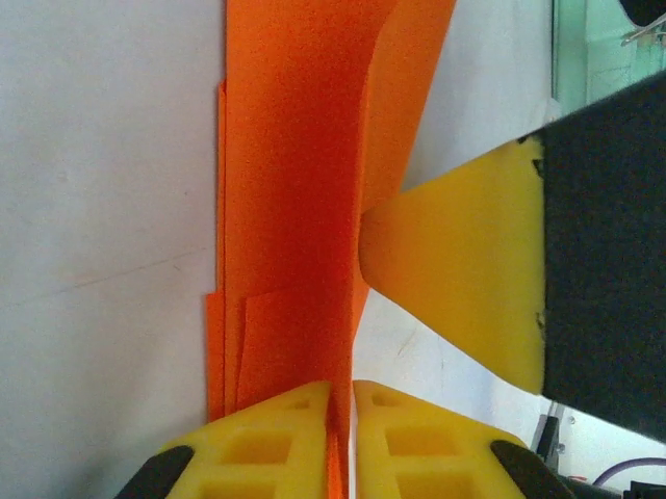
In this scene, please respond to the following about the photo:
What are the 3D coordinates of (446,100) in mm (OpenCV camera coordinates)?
(47, -62, 169)

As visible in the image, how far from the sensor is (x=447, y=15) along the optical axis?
0.154 m

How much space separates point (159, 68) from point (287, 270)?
0.047 meters

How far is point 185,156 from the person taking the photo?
0.072 m

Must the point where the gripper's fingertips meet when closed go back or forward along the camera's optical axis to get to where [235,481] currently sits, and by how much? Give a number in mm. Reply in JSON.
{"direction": "back", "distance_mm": 36}

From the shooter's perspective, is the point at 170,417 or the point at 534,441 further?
the point at 534,441

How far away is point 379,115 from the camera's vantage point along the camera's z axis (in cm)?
12.3

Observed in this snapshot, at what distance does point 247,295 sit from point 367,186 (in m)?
0.053

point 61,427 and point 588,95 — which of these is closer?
point 61,427

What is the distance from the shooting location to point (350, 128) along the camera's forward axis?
0.351ft

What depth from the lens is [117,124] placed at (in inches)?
2.45

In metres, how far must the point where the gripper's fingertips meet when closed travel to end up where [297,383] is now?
0.011

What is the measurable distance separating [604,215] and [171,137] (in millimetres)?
66

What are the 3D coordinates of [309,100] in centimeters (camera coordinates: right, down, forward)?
(-0.6, -3.5, 9.6)

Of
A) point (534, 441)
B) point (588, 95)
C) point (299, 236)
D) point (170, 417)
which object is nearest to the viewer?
point (170, 417)

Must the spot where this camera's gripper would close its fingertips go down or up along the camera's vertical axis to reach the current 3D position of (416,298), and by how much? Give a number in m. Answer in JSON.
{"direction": "up", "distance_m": 0.026}

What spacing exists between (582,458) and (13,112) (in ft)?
2.671

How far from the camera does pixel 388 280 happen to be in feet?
0.251

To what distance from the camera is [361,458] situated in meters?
0.060

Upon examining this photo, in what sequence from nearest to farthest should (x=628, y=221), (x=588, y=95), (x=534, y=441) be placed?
(x=628, y=221) < (x=588, y=95) < (x=534, y=441)

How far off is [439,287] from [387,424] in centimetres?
2.6

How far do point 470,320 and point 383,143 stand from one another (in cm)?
7.6

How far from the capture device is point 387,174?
0.423 ft

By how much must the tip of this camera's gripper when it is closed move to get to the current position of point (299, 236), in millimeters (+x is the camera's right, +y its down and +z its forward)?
(-10, -38, 2)

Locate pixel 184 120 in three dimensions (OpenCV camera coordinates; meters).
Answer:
(-0.026, -0.023, 0.072)

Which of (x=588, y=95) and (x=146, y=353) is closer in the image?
(x=146, y=353)

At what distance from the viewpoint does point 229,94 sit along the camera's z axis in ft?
0.257
